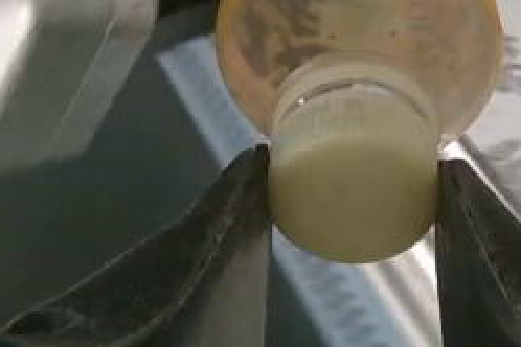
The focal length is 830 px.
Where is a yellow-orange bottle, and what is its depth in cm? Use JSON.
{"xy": [358, 26], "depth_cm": 16.6}
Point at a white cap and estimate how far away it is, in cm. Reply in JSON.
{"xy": [354, 139], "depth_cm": 13.4}
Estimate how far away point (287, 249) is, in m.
0.48
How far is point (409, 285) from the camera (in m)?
0.44
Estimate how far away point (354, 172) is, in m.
0.14
